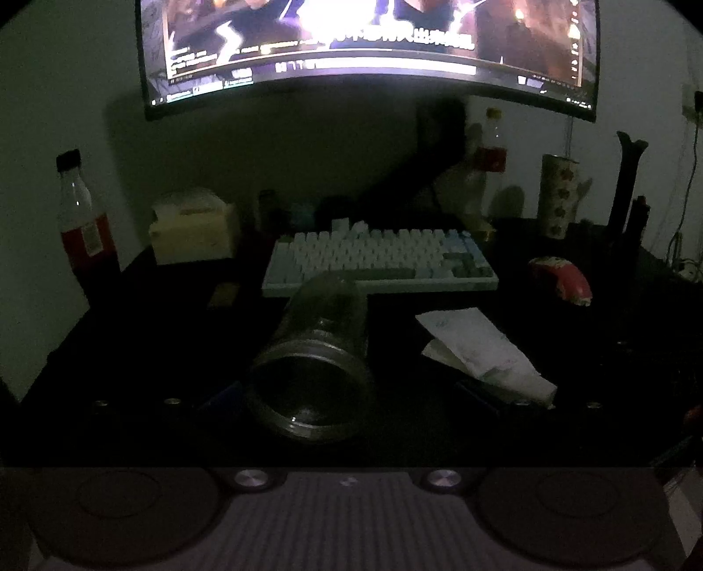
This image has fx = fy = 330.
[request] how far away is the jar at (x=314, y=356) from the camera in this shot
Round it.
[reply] About 19 cm
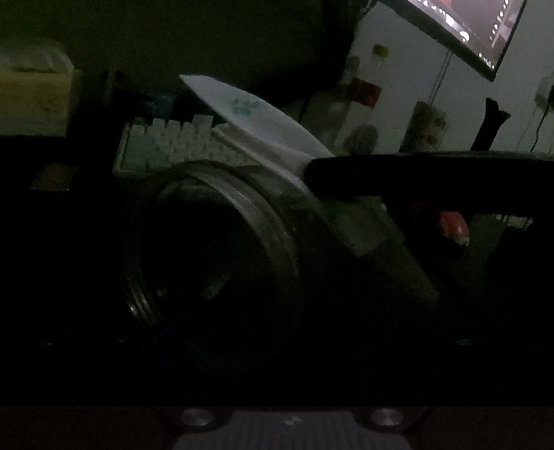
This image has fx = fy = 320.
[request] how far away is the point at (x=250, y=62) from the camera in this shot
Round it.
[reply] About 51 cm
